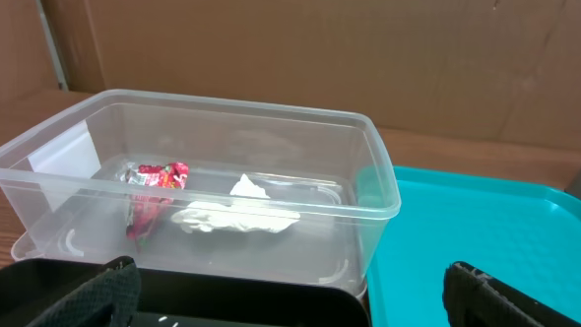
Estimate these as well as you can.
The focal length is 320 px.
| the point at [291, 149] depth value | 0.404m |
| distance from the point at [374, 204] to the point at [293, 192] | 0.143m |
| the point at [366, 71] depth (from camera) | 0.565m |
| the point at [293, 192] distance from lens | 0.402m |
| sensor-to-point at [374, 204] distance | 0.277m |
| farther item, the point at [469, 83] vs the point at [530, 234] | The point at [469, 83] |
